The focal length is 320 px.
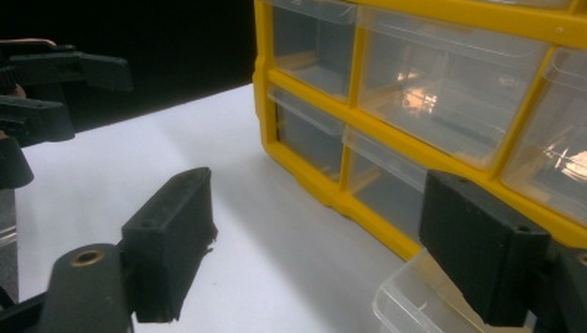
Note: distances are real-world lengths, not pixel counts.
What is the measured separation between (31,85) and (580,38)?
343mm

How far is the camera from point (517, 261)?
68 mm

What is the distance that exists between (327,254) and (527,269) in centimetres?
23.7

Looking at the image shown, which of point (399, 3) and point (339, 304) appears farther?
point (339, 304)

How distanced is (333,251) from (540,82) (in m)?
0.205

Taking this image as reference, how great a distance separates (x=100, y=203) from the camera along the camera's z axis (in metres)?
0.353

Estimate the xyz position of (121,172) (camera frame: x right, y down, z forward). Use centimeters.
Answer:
(-21.7, 0.7, 39.4)

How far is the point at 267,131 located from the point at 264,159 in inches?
1.58

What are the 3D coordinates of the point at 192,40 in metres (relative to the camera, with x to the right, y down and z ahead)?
(-0.198, -0.249, 0.622)

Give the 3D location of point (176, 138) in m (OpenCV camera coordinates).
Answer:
(-0.168, -0.040, 0.456)

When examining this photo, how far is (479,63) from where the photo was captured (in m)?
0.181

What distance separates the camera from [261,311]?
10.02 inches

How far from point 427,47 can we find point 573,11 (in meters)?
0.072

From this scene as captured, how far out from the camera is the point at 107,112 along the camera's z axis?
0.541 meters

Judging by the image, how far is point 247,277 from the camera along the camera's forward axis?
0.278 m

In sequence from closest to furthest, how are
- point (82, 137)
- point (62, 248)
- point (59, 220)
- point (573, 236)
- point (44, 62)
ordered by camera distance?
1. point (573, 236)
2. point (44, 62)
3. point (62, 248)
4. point (59, 220)
5. point (82, 137)

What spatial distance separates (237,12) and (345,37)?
1.524ft

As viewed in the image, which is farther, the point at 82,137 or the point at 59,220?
the point at 82,137

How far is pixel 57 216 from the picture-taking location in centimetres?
33.7

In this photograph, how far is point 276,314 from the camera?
252 mm

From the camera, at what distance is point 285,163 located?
38.0 centimetres

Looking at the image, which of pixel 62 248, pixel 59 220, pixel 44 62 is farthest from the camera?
pixel 59 220

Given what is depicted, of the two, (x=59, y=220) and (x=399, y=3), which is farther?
(x=59, y=220)
